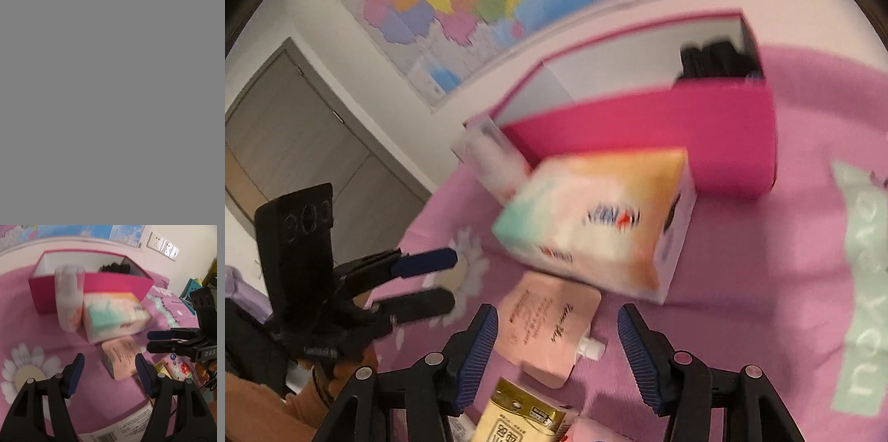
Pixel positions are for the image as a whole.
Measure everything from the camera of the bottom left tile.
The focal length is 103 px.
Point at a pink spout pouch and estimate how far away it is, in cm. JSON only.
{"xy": [121, 356], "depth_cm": 16.3}
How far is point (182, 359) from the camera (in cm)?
17.1
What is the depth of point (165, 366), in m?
0.164
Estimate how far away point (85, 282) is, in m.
0.171
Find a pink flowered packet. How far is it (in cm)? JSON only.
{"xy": [178, 366], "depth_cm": 15.8}
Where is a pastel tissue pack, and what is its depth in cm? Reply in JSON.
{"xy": [113, 313], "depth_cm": 16.2}
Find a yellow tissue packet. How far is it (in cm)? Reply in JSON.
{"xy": [160, 366], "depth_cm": 15.9}
